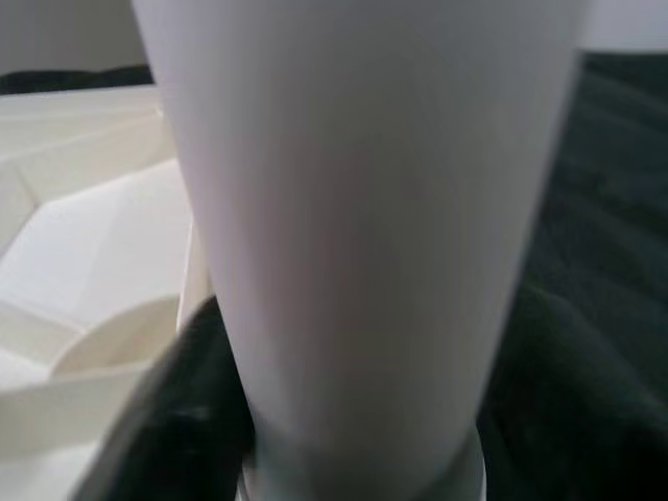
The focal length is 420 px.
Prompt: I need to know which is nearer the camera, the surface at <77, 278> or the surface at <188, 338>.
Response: the surface at <188, 338>

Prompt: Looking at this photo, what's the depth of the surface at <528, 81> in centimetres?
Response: 4.8 cm

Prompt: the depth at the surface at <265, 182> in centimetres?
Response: 5.0 cm

